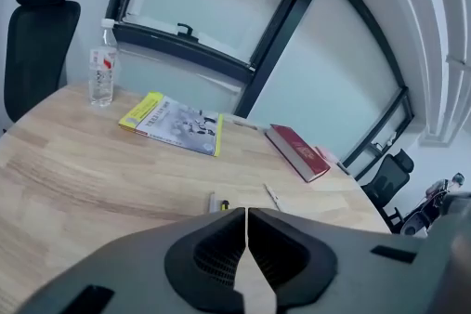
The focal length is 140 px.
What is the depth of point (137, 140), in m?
0.277
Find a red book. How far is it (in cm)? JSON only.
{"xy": [307, 163], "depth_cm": 46.5}
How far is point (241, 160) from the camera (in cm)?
39.9
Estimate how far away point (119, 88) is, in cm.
38.1
